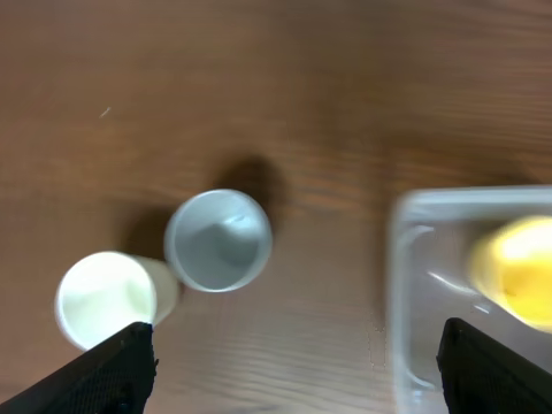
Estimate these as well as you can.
In the camera image, if the gripper moves a little to the right, is it moving away from or toward the white cup at (108, 300)?
(a) away from (b) toward
(a) away from
Moving leftward in the image from the white cup at (108, 300), is the gripper heading away from or toward the grey cup at (219, 240)?
(a) away from (b) toward
(a) away from
